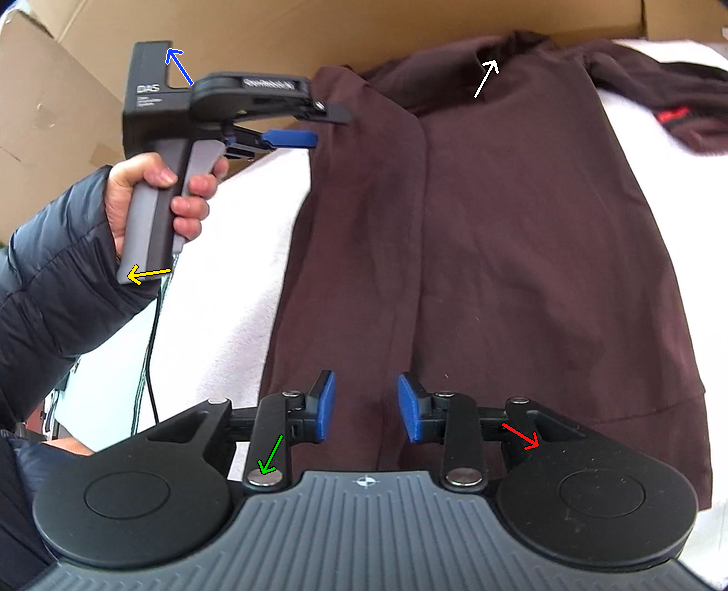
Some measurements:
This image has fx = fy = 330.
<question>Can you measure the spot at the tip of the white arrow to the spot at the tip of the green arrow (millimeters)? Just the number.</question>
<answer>337</answer>
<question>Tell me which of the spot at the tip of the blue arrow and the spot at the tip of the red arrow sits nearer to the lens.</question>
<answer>spot at the tip of the red arrow</answer>
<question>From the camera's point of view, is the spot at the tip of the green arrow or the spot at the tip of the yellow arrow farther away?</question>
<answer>spot at the tip of the yellow arrow</answer>
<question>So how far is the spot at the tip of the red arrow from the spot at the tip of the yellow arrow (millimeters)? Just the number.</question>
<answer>251</answer>
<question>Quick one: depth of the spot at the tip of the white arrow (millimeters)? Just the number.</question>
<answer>228</answer>
